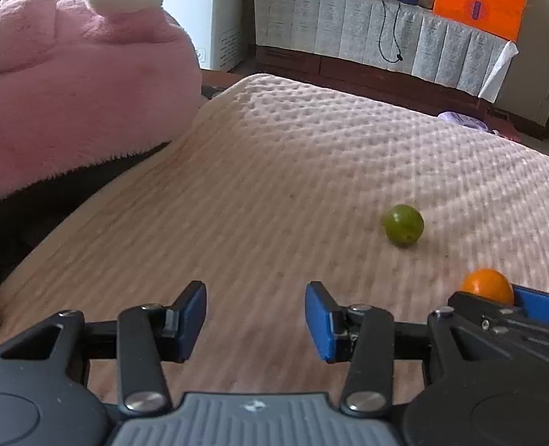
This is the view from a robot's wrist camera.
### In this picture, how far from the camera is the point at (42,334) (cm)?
The depth is 8 cm.

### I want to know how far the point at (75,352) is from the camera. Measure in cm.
It's roughly 8 cm from the lens.

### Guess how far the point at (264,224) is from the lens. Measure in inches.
Roughly 10 in.

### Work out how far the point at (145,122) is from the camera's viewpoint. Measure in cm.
24 cm, roughly.

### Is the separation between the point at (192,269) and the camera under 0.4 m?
Yes.

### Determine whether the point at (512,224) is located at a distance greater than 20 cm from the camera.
Yes.

